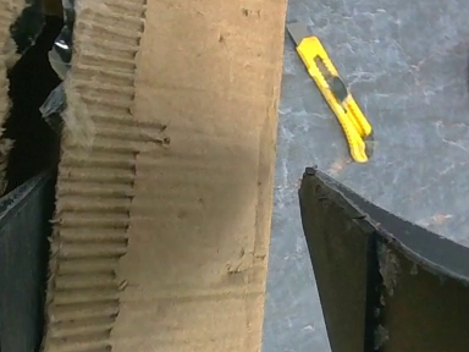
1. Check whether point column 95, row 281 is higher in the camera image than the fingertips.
No
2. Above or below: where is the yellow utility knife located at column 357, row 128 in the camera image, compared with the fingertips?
Above
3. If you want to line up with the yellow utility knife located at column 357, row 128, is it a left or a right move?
Right
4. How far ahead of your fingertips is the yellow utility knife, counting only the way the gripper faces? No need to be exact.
Around 189 mm
